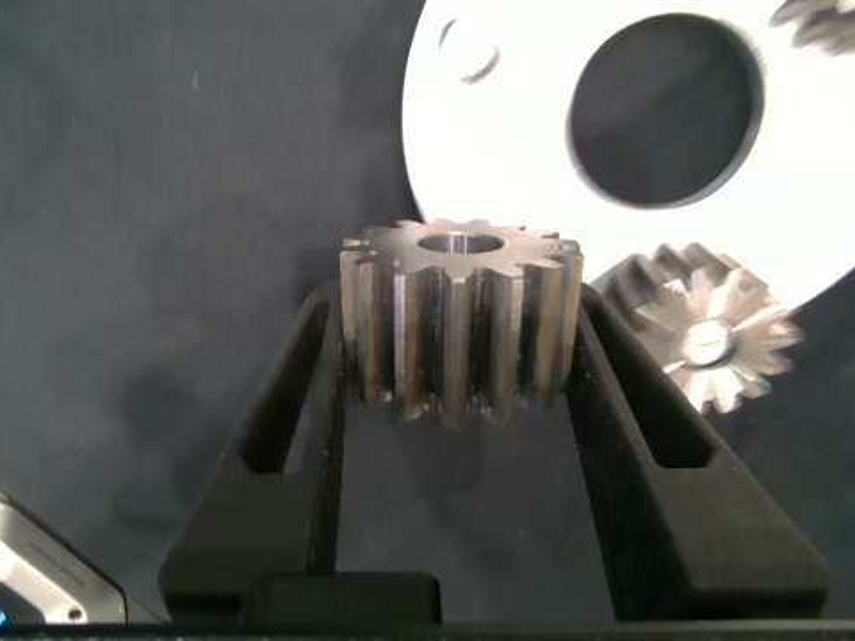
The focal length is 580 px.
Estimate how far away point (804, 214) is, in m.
0.157
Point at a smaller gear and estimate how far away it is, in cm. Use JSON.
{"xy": [702, 312], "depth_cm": 14.6}
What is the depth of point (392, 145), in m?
0.170
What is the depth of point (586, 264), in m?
0.171
